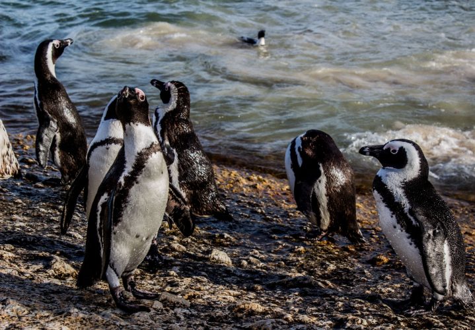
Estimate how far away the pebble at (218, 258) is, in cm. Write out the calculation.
Edges: (208, 254), (232, 263)
Real size: about 18.1 cm
Apparent size = sqrt((232 - 208)^2 + (263 - 254)^2) = 26 px
Focal length: about 610 px
Distance = focal length * real size / apparent size = 610 * 18.1 / 26 = 424.7 cm
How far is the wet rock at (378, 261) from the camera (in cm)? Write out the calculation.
Edges: (369, 263), (388, 257)
Real size: about 15.3 cm
Apparent size = sqrt((388 - 369)^2 + (263 - 257)^2) = 20 px
Distance = focal length * real size / apparent size = 610 * 15.3 / 20 = 466.6 cm
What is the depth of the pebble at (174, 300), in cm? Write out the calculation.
Edges: (159, 296), (190, 303)
Real size: about 18.0 cm
Apparent size = sqrt((190 - 159)^2 + (303 - 296)^2) = 32 px
Distance = focal length * real size / apparent size = 610 * 18.0 / 32 = 343.1 cm
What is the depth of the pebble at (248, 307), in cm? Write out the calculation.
Edges: (232, 308), (265, 308)
Real size: about 19.0 cm
Apparent size = 265 - 232 = 33 px
Distance = focal length * real size / apparent size = 610 * 19.0 / 33 = 351.2 cm
